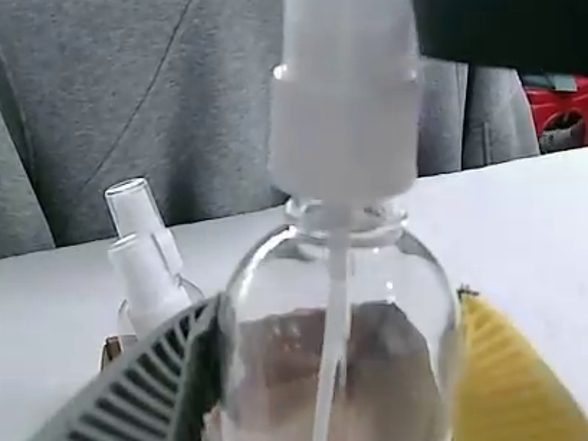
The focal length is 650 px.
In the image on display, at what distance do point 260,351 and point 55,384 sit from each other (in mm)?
320

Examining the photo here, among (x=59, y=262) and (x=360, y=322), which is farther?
(x=59, y=262)

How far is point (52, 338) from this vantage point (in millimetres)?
424

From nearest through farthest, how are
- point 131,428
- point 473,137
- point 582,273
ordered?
point 131,428 → point 582,273 → point 473,137

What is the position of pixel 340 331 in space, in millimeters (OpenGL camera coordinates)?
(7, -17, -102)

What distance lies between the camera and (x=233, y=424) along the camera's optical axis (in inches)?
4.45

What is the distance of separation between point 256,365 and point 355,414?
18mm

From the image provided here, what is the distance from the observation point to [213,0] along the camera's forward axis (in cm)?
50.0

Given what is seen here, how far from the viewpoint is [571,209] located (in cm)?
49.3

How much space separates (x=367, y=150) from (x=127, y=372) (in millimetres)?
49

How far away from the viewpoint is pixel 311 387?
105mm

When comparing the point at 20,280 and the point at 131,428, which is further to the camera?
the point at 20,280

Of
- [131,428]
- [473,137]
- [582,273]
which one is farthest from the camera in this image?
[473,137]

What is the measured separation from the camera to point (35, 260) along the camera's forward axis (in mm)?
500

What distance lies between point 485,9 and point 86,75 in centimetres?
46.7

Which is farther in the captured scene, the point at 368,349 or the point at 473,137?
the point at 473,137

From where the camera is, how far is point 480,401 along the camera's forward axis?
93mm

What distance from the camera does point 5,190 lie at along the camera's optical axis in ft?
1.82

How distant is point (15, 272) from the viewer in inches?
19.29

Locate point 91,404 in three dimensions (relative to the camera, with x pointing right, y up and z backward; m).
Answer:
(-0.028, -0.026, -0.094)

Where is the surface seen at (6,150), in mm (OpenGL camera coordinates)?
(-238, 59, -539)

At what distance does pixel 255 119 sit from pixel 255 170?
0.04 metres

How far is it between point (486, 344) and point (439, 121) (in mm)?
520
